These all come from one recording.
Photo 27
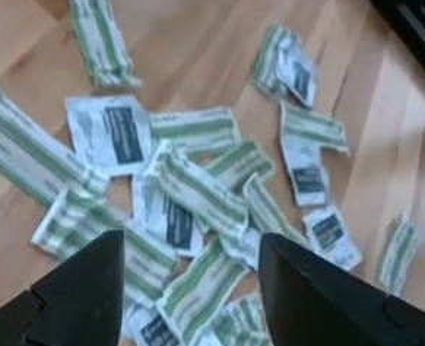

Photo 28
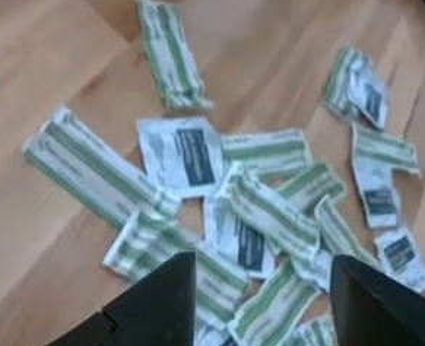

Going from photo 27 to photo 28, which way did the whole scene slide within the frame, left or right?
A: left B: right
B: right
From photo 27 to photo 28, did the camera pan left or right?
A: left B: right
A: left
